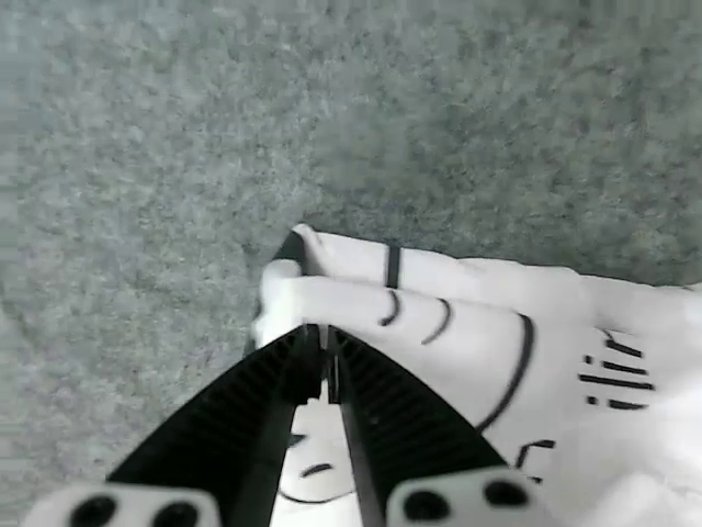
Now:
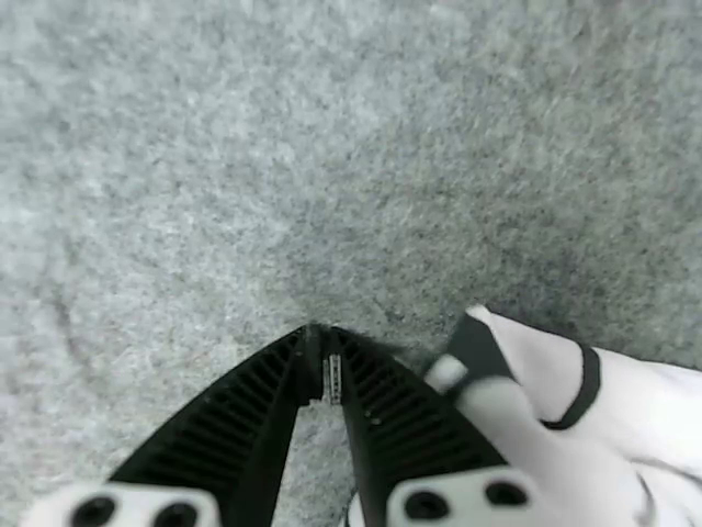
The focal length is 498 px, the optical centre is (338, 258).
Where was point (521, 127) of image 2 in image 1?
[308, 88]
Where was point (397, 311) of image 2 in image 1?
[252, 245]
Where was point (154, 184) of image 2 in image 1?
[47, 170]
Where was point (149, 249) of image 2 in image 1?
[53, 221]
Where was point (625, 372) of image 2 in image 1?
[433, 267]
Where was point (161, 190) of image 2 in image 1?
[53, 173]
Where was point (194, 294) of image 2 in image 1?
[93, 252]
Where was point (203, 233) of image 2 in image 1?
[90, 202]
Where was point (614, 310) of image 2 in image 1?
[424, 222]
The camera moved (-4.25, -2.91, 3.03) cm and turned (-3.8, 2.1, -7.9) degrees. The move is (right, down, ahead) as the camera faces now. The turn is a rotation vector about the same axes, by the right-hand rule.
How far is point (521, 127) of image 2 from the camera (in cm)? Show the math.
Same point in image 1: (308, 88)
Lens distortion: small
Without the rotation = (308, 88) rotated by (3.8, -2.1, 7.9) degrees = (315, 46)
Disparity in x = 315 − 521 = -206 px
Pixels from centre = 315 − 338 = -23 px
Depth = (focal length × move right − pixels from centre × move ahead) ÷ disparity = (498 × (-4.25) − (-23) × 3.03) ÷ (-206) = (-2116.5 − (-69.69)) ÷ (-206) = -2046.81 ÷ (-206) = 9.9 cm
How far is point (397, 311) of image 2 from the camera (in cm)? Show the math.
Same point in image 1: (252, 245)
Lens distortion: small
Without the rotation = (252, 245) rotated by (3.8, -2.1, 7.9) degrees = (238, 199)
Disparity in x = 238 − 397 = -159 px
Pixels from centre = 238 − 338 = -100 px
Depth = (focal length × move right − pixels from centre × move ahead) ÷ disparity = (498 × (-4.25) − (-100) × 3.03) ÷ (-159) = (-2116.5 − (-303)) ÷ (-159) = -1813.5 ÷ (-159) = 11.4 cm
